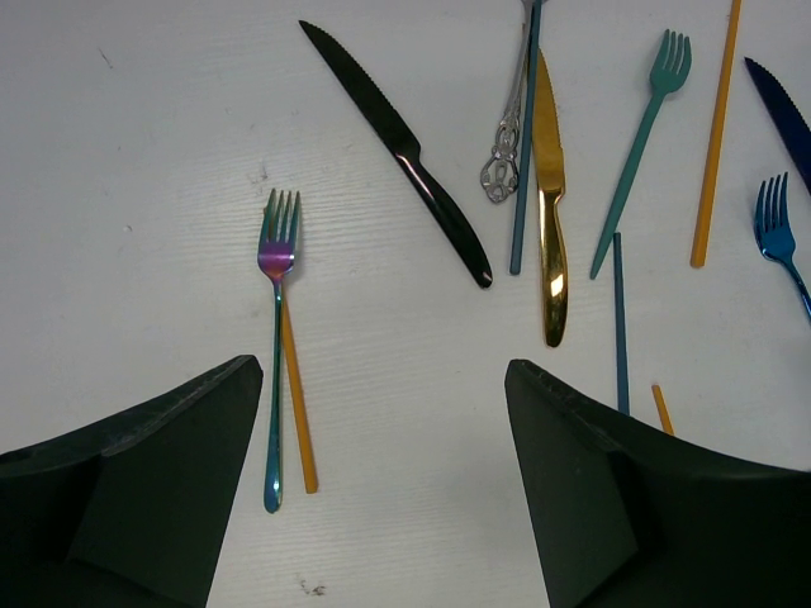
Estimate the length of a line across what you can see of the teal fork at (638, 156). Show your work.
Physical size ≈ 17.4 cm
Edges: (594, 278), (683, 35)
Apparent size = √((683 - 594)² + (278 - 35)²) = 259 px
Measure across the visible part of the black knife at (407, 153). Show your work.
Physical size ≈ 19.7 cm
Edges: (323, 30), (491, 274)
Apparent size = √((491 - 323)² + (274 - 30)²) = 296 px
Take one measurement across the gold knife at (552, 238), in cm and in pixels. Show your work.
Physical size ≈ 19.5 cm
Edges: (542, 53), (559, 344)
Apparent size = √((559 - 542)² + (344 - 53)²) = 291 px
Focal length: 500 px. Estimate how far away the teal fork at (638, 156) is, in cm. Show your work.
Distance from the camera = focal length · physical size / apparent size = 500 · 17.4 / 259 = 33.6 cm
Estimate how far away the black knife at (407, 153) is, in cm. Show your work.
Distance from the camera = focal length · physical size / apparent size = 500 · 19.7 / 296 = 33.3 cm
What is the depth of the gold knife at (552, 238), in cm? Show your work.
Distance from the camera = focal length · physical size / apparent size = 500 · 19.5 / 291 = 33.5 cm
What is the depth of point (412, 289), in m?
0.326
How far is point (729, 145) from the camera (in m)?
0.330
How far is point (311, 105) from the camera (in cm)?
32.8
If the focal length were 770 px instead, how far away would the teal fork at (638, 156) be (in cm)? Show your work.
Distance from the camera = focal length · physical size / apparent size = 770 · 17.4 / 259 = 51.7 cm
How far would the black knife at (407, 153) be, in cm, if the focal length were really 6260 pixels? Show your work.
Distance from the camera = focal length · physical size / apparent size = 6260 · 19.7 / 296 = 416.6 cm
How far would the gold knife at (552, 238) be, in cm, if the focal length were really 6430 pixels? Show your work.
Distance from the camera = focal length · physical size / apparent size = 6430 · 19.5 / 291 = 430.9 cm
